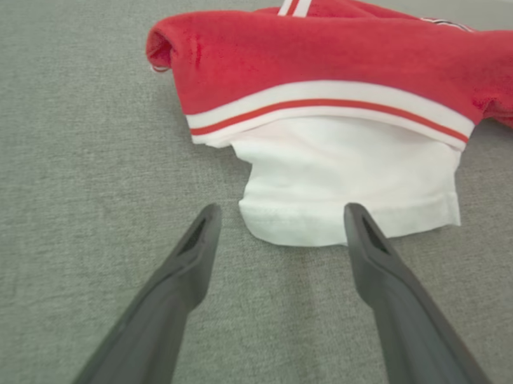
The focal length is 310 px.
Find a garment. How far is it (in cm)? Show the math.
Pixel: (345, 88)
Edges: (412, 17), (428, 229)
Apparent size = sqrt((428 - 412)^2 + (229 - 17)^2) = 213 px
True size ≈ 11.1 cm
Distance from the camera = focal length * true size / apparent size = 310 * 11.1 / 213 = 16.2 cm
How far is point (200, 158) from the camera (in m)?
0.163
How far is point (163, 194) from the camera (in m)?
0.149
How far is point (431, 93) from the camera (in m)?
0.160
